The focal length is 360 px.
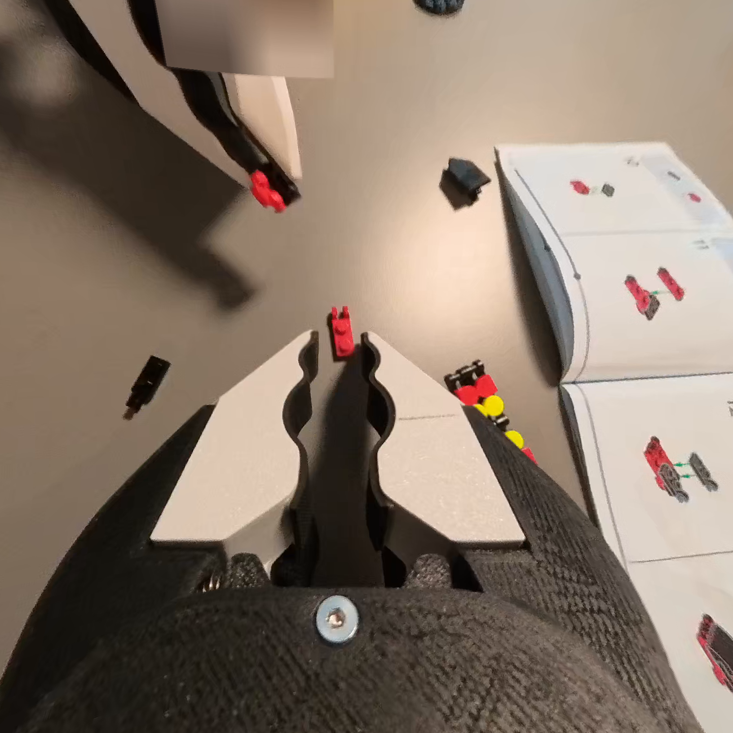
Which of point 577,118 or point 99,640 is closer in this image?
point 99,640

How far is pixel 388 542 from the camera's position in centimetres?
7.5

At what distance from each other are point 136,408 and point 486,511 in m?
0.131

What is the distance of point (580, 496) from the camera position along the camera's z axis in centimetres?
15.2

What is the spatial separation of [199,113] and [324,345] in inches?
3.78

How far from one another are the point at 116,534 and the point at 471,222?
187mm

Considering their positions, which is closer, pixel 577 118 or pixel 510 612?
pixel 510 612

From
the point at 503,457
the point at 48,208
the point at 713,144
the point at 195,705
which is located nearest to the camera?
the point at 195,705

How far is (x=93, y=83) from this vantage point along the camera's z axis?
179 millimetres

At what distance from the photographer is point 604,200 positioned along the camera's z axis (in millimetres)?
186

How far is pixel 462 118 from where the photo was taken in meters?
0.206

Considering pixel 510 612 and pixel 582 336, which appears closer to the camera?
pixel 510 612

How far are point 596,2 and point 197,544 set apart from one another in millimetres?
378

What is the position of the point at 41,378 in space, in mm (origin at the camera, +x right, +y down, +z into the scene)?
(-129, 5, 134)

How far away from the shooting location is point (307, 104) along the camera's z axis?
0.637 feet

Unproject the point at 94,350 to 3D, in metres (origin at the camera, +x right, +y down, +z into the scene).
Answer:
(-0.112, -0.007, 0.140)

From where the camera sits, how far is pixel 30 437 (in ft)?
0.417

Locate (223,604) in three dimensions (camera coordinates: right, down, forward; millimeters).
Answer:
(-21, 34, 50)

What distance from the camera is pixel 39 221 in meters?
0.153

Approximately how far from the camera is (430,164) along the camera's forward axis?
193 millimetres

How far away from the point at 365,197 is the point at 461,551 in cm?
16.6

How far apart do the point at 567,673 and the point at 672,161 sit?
0.861 feet

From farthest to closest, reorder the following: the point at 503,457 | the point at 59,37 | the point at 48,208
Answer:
the point at 59,37, the point at 48,208, the point at 503,457
